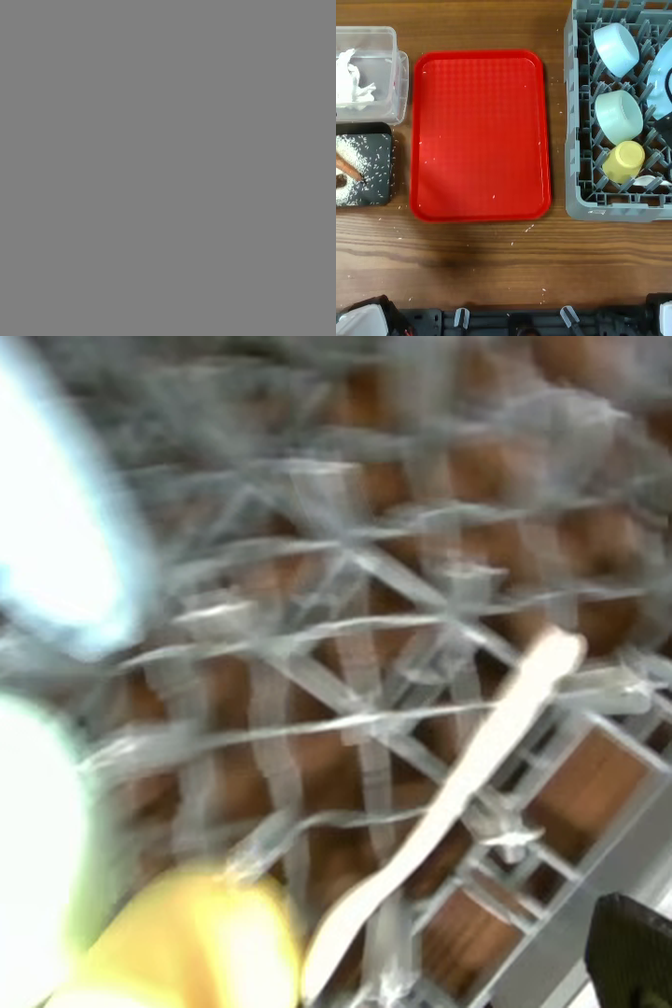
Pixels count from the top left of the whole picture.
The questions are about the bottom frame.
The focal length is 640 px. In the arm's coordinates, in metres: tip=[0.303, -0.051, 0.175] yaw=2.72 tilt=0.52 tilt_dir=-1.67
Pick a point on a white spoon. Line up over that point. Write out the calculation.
White spoon: at (448, 809)
Spot straight below the gripper: (361, 800)
Error right in the image ≈ 0.035 m
Error up in the image ≈ -0.004 m
Image right, in the arm's axes = (cos(yaw), sin(yaw)) = (cos(2.72), sin(2.72)) = (-0.912, 0.409)
Image up, in the arm's axes = (-sin(yaw), cos(yaw)) = (-0.409, -0.912)
Move = error right · image right + error up · image up = 0.035 · (-0.912, 0.409) + (-0.004) · (-0.409, -0.912) = (-0.030, 0.018) m
Goal = tip + move = (0.303, -0.051) + (-0.030, 0.018) = (0.273, -0.033) m
Distance to move = √((-0.030)² + 0.018²) = 0.035 m
Lined up already (within 0.02 m)? 0.035 ≥ 0.02, so no
